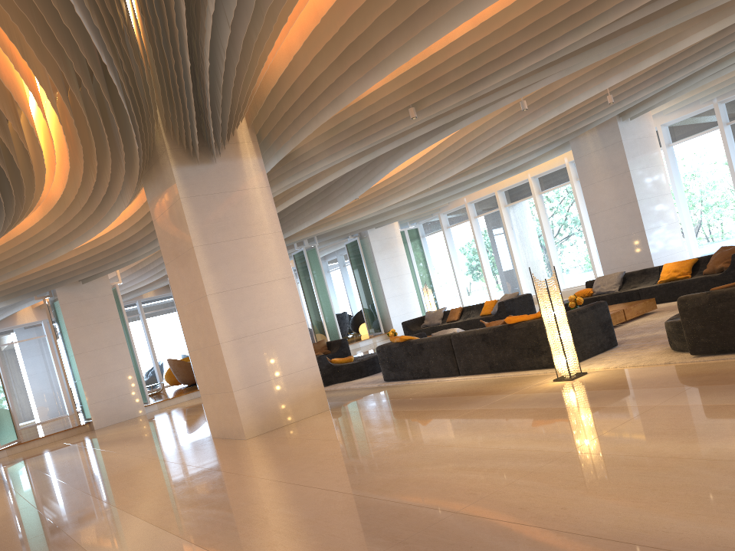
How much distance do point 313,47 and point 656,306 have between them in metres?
6.43

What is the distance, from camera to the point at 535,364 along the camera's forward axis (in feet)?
25.4

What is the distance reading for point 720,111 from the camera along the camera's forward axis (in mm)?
14434

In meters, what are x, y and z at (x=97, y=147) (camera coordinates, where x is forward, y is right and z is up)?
(9.27, -3.57, 1.68)

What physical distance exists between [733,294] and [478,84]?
14.2ft

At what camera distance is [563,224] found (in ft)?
61.0

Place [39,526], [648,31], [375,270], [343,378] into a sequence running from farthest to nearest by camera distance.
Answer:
1. [375,270]
2. [343,378]
3. [648,31]
4. [39,526]

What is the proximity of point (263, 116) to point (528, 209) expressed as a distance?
12.3 meters

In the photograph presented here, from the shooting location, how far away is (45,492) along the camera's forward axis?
8.63 metres

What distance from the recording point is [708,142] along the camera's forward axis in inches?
588

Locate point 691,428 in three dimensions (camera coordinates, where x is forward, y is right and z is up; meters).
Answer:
(4.09, 2.01, -0.94)

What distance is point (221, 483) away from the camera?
6239mm

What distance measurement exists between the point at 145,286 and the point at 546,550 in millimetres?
21214

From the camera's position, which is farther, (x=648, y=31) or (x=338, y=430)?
(x=648, y=31)

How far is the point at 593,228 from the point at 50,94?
11.1 metres

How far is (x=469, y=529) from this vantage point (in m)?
3.41

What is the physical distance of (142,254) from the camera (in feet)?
50.1

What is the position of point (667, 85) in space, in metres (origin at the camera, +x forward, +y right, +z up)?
(11.51, 5.07, 3.21)

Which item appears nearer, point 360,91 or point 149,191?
point 360,91

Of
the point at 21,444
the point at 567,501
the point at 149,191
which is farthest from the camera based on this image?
the point at 21,444

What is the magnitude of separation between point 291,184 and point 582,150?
6.63m

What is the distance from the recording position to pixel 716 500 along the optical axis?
2945mm

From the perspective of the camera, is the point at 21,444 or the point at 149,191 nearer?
the point at 149,191
